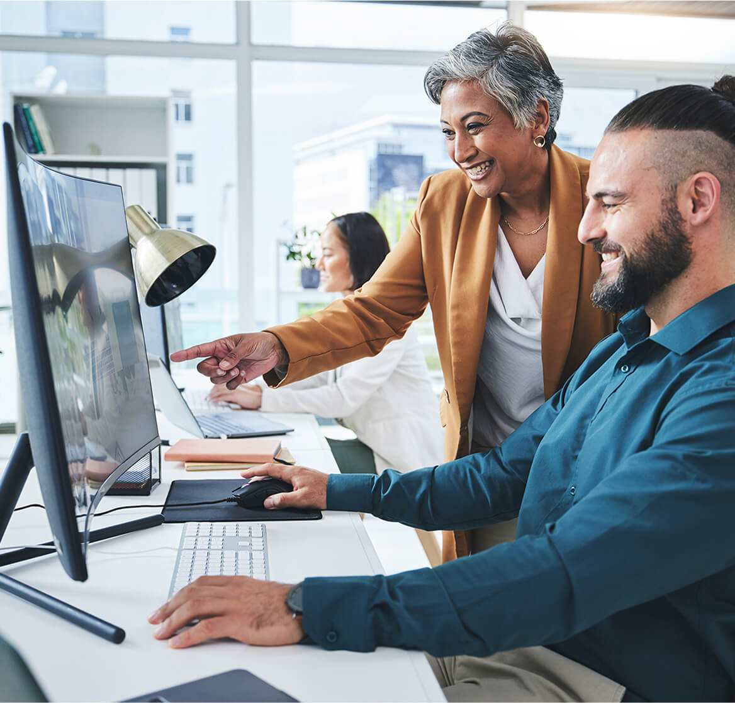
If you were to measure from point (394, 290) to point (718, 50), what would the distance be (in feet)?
13.5

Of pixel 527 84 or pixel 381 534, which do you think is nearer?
pixel 527 84

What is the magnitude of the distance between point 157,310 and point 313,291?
222cm

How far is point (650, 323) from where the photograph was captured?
119cm

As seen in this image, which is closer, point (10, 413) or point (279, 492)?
point (279, 492)

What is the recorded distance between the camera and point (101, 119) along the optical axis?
4285 millimetres

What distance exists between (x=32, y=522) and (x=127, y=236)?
51 cm

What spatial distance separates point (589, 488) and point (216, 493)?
0.70 meters

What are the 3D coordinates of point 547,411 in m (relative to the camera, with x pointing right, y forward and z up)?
(0.33, 1.37, -0.11)

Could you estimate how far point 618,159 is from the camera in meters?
1.09

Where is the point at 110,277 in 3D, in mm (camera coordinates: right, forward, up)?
(-398, 1163, 115)

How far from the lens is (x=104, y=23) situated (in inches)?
169

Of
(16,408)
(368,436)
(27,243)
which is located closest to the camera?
(27,243)

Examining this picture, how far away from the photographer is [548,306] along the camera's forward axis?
1.56 metres

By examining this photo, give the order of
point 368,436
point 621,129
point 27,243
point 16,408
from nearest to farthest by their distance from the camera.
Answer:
point 27,243 < point 621,129 < point 368,436 < point 16,408

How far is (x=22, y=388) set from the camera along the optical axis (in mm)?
823

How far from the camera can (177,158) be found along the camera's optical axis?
4391mm

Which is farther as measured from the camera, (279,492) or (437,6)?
(437,6)

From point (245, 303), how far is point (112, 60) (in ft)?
5.17

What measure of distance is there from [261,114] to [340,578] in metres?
4.03

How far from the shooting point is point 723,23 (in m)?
4.82

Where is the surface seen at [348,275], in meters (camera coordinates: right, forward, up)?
(-0.08, 3.05, 0.31)

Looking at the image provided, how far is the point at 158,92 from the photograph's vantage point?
4.38 meters
